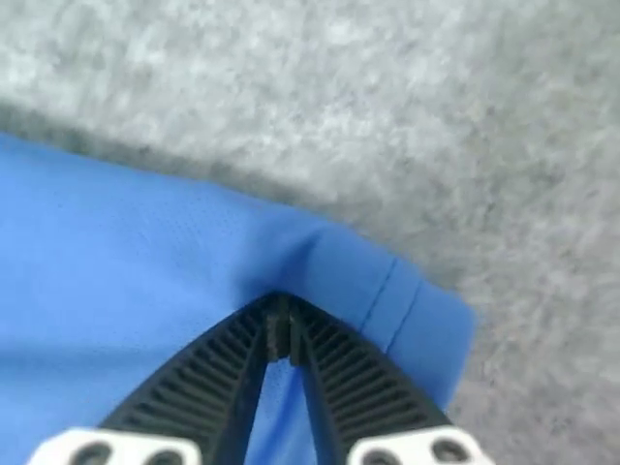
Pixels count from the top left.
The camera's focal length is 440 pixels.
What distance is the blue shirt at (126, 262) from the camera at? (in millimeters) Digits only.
106
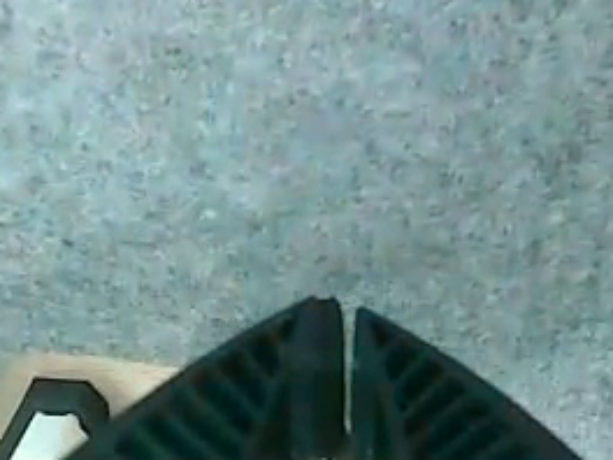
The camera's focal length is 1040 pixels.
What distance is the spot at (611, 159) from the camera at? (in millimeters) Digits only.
194
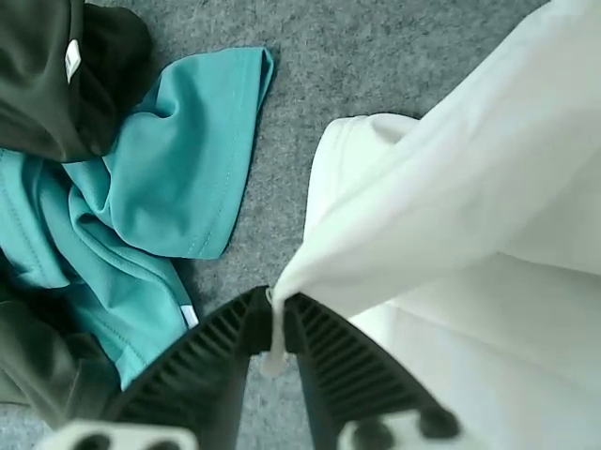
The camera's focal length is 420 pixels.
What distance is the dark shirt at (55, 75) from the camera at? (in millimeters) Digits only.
185
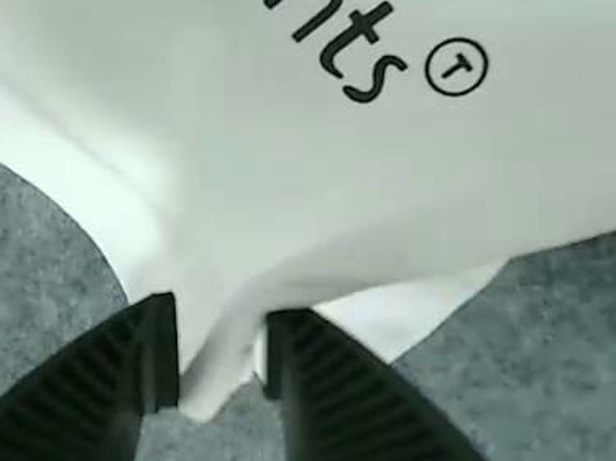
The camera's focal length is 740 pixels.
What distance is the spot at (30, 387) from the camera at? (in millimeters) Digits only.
101
